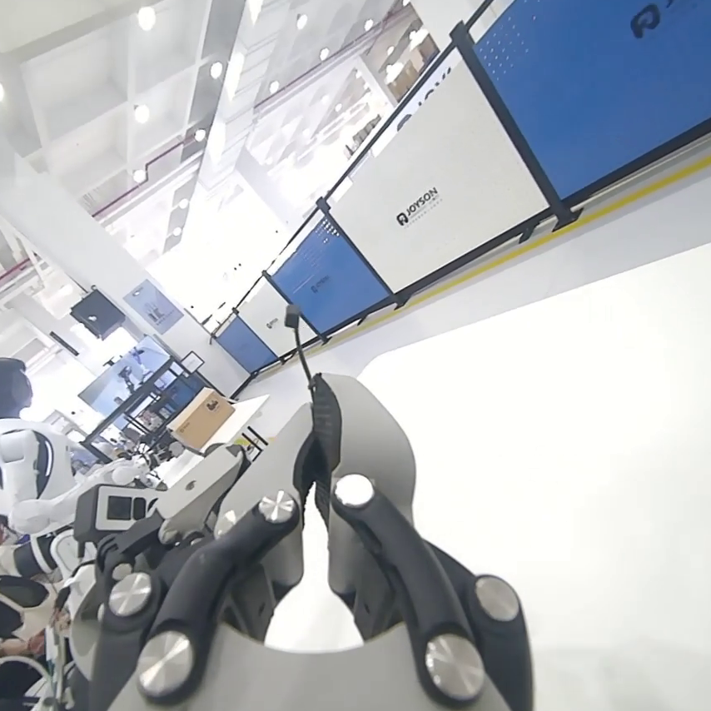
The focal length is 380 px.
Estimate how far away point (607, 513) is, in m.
0.23
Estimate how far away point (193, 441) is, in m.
1.70
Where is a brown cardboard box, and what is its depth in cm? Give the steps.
Pixel: (196, 423)
Endpoints: (181, 441), (221, 396)
Apparent span = √((221 - 181)² + (441 - 396)²) = 60 px
True span ≈ 27.3 cm
Depth = focal length · true span / apparent span = 380 · 27.3 / 60 = 172.9 cm
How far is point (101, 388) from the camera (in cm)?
389.1
